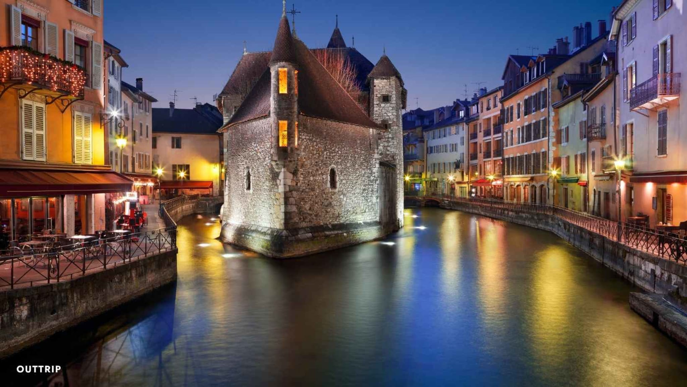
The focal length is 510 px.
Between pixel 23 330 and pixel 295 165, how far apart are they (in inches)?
544

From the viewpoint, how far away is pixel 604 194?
1086 inches

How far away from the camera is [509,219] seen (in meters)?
40.0

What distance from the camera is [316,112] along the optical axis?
937 inches

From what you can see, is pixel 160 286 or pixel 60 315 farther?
pixel 160 286

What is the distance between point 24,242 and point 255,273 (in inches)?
329

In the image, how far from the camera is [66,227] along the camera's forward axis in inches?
629

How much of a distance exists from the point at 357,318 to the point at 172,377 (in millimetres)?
5457

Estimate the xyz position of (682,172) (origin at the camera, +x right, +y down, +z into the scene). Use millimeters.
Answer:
(10797, -668, 16391)

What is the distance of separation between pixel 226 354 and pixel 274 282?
6.89 metres

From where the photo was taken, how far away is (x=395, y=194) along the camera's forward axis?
3341cm

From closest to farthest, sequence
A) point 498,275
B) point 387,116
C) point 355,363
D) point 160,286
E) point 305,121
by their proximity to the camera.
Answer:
point 355,363
point 160,286
point 498,275
point 305,121
point 387,116

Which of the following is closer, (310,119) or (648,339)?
(648,339)

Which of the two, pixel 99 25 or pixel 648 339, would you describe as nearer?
pixel 648 339

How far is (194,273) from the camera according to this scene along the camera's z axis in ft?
64.1

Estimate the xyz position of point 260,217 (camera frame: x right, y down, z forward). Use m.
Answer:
(-3.98, 1.16, 24.62)

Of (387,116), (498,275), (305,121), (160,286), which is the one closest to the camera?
(160,286)

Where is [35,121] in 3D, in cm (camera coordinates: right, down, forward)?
(-872, -204, 1454)

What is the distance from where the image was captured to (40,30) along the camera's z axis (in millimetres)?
14891

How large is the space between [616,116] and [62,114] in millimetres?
23157

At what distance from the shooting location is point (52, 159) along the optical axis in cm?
1518

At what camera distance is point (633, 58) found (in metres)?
21.5

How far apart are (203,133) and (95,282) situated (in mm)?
43279
